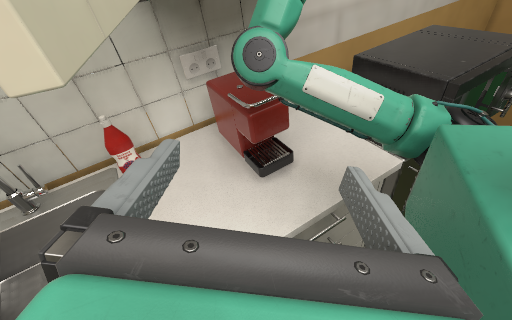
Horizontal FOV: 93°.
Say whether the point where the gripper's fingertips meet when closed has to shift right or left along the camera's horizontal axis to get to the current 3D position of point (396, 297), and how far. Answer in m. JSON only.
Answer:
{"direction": "right", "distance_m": 0.033}

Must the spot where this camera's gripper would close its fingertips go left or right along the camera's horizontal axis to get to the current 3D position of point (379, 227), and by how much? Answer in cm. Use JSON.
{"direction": "right", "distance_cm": 5.4}

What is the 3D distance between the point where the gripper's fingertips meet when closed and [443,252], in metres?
0.311

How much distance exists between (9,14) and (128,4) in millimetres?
187

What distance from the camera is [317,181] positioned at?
0.721 meters

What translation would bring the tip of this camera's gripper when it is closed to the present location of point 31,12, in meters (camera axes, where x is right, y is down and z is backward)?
(-0.074, -0.050, 0.089)

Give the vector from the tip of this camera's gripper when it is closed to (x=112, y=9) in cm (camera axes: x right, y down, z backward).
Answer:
(-10.2, -10.6, 0.0)

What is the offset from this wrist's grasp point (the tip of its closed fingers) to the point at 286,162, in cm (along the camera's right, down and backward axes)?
(9.1, 0.4, -60.2)

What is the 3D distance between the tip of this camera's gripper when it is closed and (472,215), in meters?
0.257

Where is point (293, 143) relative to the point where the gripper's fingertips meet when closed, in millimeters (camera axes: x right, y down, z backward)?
(130, -63, -709)

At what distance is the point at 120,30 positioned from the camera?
736mm

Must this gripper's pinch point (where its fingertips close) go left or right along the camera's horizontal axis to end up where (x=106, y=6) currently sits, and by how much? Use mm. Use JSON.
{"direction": "left", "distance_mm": 99}

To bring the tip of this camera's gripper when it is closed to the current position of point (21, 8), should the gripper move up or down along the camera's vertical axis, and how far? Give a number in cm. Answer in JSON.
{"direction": "up", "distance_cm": 4.8}

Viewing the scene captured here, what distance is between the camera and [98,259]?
0.061 metres

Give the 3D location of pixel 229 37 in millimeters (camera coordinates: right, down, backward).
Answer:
(-99, -459, -913)

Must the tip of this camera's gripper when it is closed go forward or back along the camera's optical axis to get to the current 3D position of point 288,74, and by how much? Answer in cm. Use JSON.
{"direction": "forward", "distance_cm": 25.7}

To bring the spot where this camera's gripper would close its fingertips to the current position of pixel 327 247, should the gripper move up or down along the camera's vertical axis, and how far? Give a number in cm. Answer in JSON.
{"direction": "down", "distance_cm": 2.4}

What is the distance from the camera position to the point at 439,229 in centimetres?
33.5
